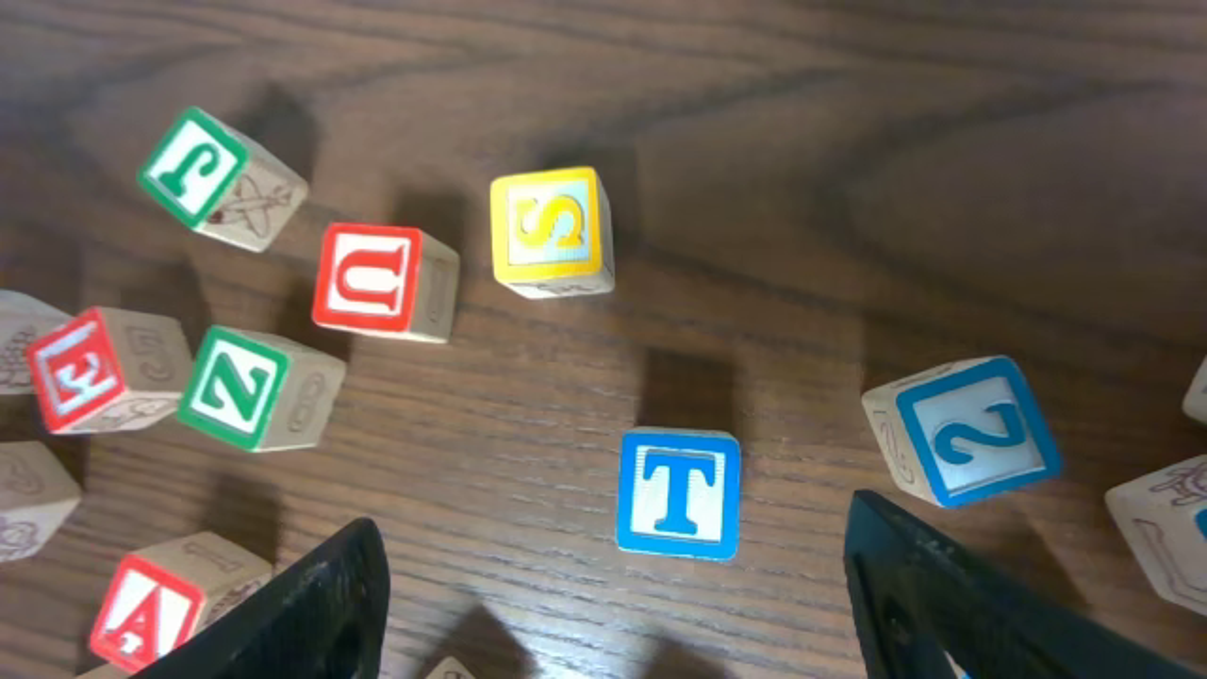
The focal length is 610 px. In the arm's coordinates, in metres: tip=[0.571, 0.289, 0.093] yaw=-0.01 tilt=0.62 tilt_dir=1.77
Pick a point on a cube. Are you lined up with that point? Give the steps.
Cube: at (148, 608)
Going straight down, the gripper lands at: (632, 516)
Offset right in the picture ≈ -0.138 m
Offset up in the picture ≈ -0.029 m
Picture right, in the arm's axes = (cos(yaw), sin(yaw)) = (cos(-0.01), sin(-0.01)) = (1.000, -0.010)
Picture up, in the arm's axes = (-sin(yaw), cos(yaw)) = (0.010, 1.000)
Move = offset right × picture right + offset up × picture up = -0.138 × (1.000, -0.010) + (-0.029) × (0.010, 1.000) = (-0.138, -0.028) m
Target = tip + move = (0.571, 0.289) + (-0.138, -0.028) = (0.433, 0.261) m
Length of the move = √((-0.138)² + (-0.028)²) = 0.141 m
Lined up (within 0.02 m)? 0.141 ≥ 0.02, so no
